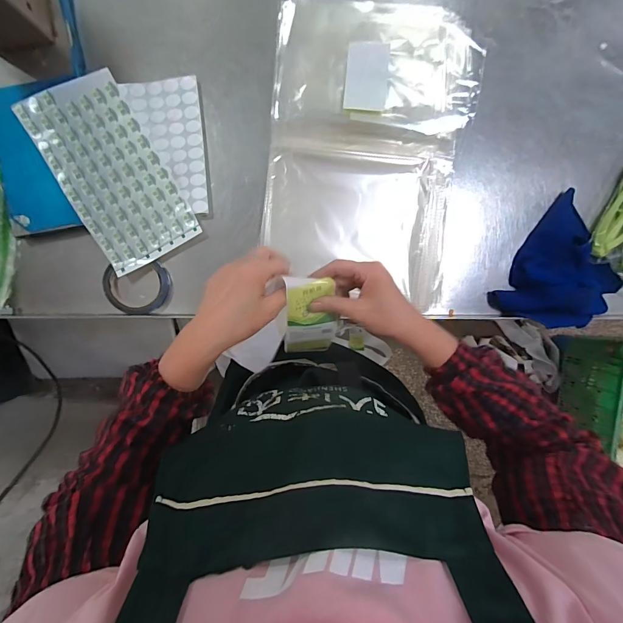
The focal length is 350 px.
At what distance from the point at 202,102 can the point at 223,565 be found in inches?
22.61

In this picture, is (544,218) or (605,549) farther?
(544,218)

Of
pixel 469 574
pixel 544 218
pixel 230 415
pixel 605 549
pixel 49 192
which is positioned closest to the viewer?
pixel 469 574

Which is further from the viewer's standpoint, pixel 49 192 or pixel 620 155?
pixel 620 155

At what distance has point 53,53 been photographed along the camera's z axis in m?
0.495

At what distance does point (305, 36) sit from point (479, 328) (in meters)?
1.146

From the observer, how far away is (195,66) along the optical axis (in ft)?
1.713

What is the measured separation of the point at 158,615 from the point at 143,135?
0.557 metres

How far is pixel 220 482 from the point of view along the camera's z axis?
26.7 cm

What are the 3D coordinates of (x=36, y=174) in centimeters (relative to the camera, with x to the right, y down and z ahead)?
(-38.5, -19.1, 48.3)

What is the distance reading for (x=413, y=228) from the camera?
1.684 ft

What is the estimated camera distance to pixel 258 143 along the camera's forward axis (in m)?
0.530

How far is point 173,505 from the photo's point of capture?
0.248 metres

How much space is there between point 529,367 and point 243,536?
52.65 inches

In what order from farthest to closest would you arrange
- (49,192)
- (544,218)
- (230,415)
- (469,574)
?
(544,218) → (49,192) → (230,415) → (469,574)

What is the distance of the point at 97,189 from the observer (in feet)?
1.626

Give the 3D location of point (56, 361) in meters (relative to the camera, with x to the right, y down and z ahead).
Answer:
(-0.792, 0.154, 1.074)

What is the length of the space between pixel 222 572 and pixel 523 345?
1.350 metres

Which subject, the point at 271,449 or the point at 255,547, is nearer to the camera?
the point at 255,547

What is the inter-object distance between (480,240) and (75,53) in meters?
0.664

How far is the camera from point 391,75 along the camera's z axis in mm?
486

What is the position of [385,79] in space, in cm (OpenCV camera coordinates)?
(10.4, -32.7, 48.6)

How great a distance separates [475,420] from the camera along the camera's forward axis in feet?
1.230
